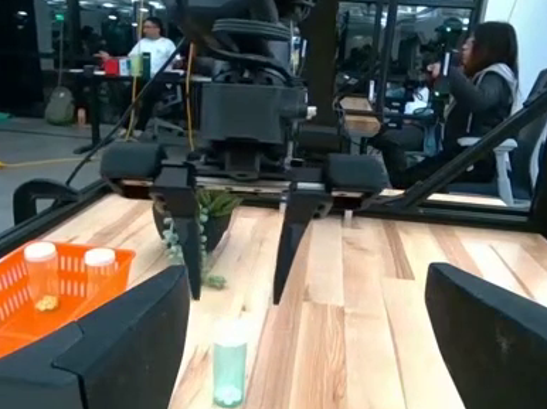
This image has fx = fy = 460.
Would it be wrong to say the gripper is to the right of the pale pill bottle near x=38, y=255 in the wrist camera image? No.
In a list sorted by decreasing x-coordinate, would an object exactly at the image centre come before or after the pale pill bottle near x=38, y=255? Before.
